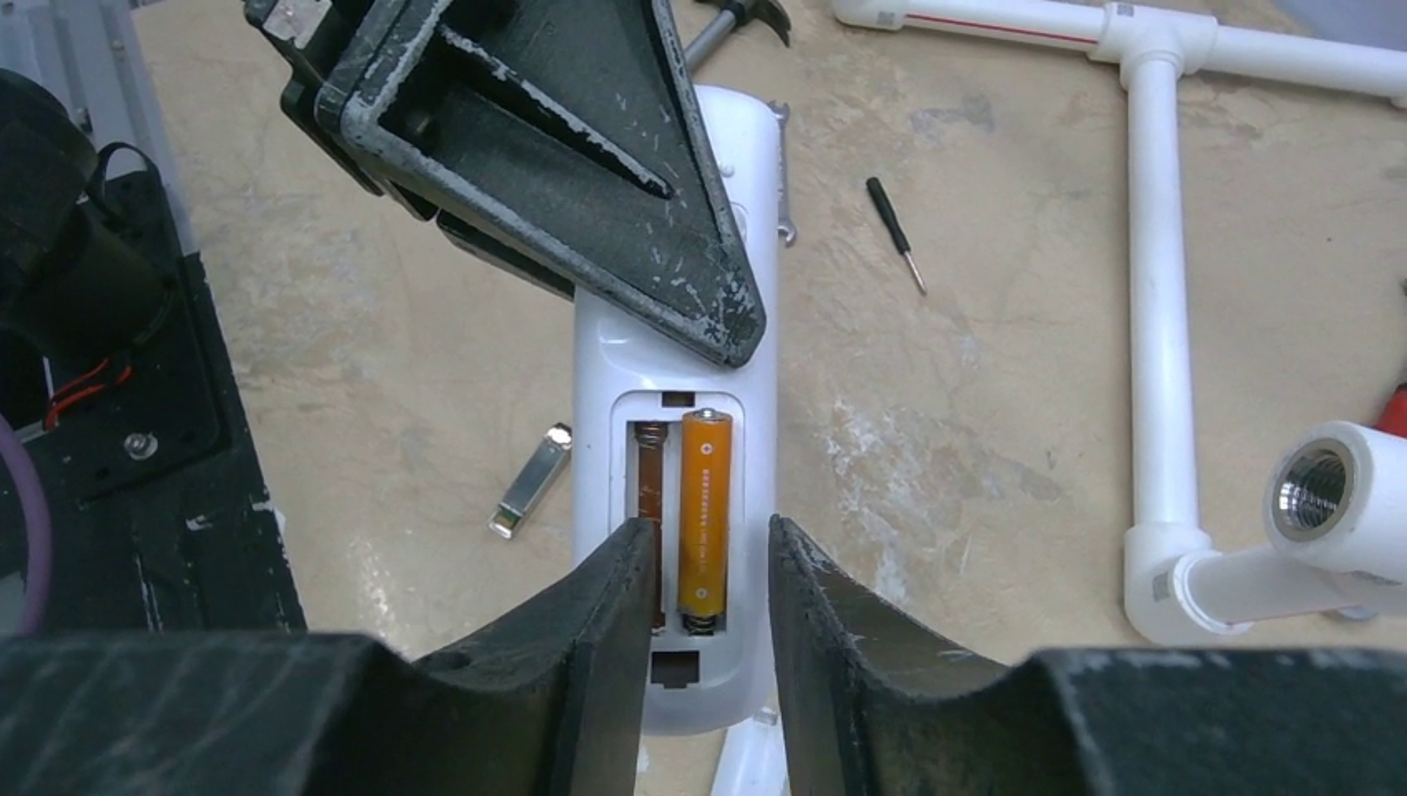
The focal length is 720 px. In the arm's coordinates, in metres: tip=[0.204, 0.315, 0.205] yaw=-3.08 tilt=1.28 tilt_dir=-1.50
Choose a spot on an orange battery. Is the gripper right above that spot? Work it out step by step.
Orange battery: pixel (705, 435)
Going straight down, the gripper lands at: (707, 536)
Error right in the picture ≈ 0.000 m
Error up in the picture ≈ 0.018 m
Picture right, in the arm's axes = (cos(yaw), sin(yaw)) = (cos(-3.08), sin(-3.08)) = (-0.998, -0.062)
Picture up, in the arm's axes = (-sin(yaw), cos(yaw)) = (0.062, -0.998)
Move = error right × picture right + error up × picture up = 0.000 × (-0.998, -0.062) + 0.018 × (0.062, -0.998) = (0.001, -0.018) m
Target = tip + move = (0.204, 0.315) + (0.001, -0.018) = (0.205, 0.297) m
Distance to move = √(0.001² + (-0.018)²) = 0.018 m
Lined up (within 0.02 m)? 0.018 < 0.02, so yes
